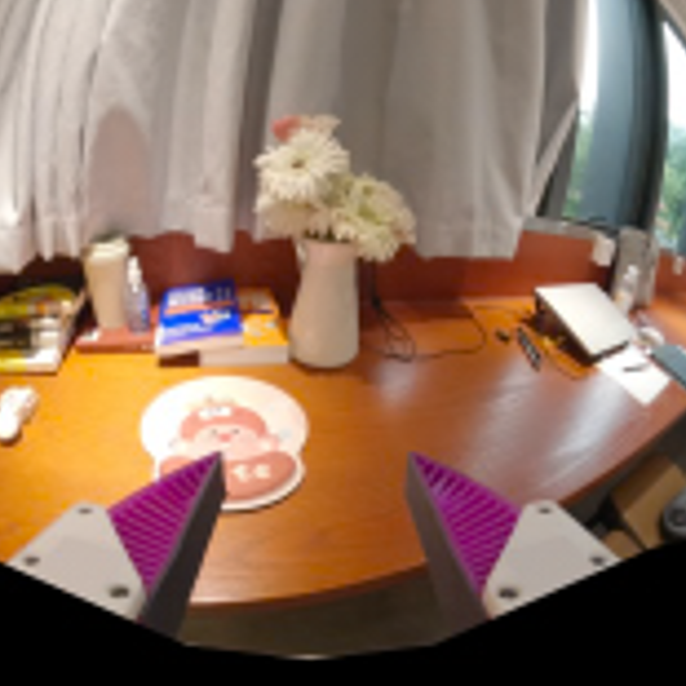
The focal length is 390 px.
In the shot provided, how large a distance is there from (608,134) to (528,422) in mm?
1172

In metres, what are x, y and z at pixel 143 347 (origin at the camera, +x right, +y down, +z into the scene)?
(-0.340, 0.013, 0.605)

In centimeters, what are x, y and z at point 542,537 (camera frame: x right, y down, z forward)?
(5.6, 5.5, 8.6)

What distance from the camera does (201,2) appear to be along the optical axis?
432 millimetres

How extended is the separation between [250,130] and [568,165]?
0.854 meters

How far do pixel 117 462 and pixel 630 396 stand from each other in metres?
0.961

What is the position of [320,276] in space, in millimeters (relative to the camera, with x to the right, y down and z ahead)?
(-34, -102, 593)

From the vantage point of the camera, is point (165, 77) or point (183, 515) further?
point (165, 77)

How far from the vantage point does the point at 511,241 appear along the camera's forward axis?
76.5 cm

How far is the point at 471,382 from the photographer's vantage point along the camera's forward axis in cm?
67.0

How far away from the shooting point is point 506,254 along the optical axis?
30.64 inches

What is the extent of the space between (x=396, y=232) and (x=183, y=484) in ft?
1.511

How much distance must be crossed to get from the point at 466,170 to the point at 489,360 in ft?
1.211

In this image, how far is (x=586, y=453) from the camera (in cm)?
52.8

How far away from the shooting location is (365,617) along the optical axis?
3.371ft

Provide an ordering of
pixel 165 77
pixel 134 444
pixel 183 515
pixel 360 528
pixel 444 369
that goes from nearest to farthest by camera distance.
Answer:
pixel 183 515 → pixel 360 528 → pixel 134 444 → pixel 165 77 → pixel 444 369

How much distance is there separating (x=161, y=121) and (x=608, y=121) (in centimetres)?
143.3

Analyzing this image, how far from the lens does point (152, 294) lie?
0.720 m

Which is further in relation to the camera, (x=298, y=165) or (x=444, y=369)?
(x=444, y=369)

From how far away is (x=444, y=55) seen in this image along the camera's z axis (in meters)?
0.521

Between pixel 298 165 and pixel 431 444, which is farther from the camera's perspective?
pixel 431 444

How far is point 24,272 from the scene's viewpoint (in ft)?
1.943

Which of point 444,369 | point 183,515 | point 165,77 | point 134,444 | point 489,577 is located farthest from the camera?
point 444,369
